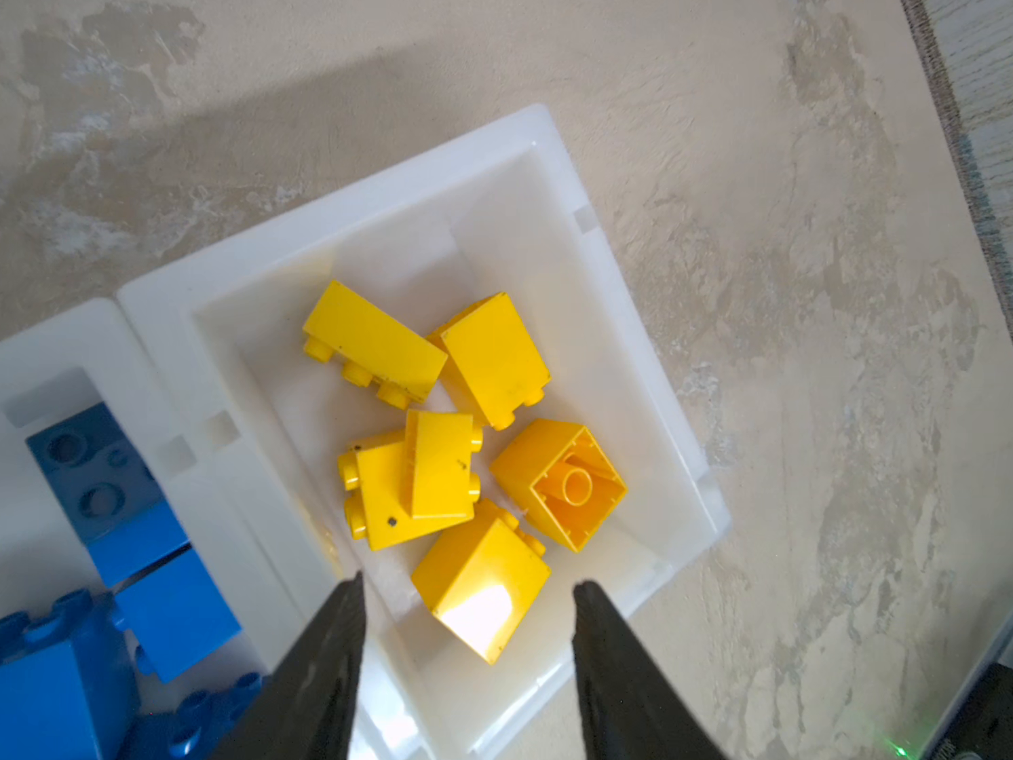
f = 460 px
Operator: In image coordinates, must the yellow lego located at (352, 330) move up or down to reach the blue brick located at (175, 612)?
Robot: down
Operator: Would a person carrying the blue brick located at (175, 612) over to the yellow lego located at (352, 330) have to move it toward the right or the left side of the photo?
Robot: right
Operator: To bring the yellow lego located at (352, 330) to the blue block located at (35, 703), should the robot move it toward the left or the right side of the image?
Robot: left
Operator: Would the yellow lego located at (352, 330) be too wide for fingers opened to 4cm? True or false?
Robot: false
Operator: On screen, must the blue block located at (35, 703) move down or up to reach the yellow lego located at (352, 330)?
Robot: up
